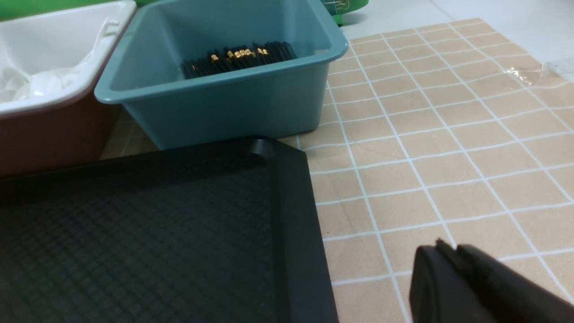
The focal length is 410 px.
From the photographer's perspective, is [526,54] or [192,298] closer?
[192,298]

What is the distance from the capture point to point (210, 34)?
61.7 cm

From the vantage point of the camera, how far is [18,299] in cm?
30.0

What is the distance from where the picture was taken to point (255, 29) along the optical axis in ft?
2.034

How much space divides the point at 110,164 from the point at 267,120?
0.542 ft

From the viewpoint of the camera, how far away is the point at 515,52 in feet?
1.739

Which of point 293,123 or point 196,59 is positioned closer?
point 293,123

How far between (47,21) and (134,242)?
1.450 feet

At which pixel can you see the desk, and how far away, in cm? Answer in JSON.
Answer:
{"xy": [449, 134], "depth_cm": 40.6}

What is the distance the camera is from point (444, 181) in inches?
13.92

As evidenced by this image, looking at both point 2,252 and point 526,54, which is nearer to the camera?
point 2,252

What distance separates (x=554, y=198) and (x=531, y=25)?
0.383 m

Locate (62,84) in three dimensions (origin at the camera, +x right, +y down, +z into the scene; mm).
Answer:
(-299, -109, 526)

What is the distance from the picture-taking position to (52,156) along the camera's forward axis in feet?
1.367

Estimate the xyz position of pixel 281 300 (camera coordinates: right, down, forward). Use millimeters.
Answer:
(-9, 88, 272)

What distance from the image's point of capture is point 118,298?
11.38 inches

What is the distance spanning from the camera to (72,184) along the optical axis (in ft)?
1.336

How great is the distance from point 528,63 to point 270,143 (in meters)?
0.343
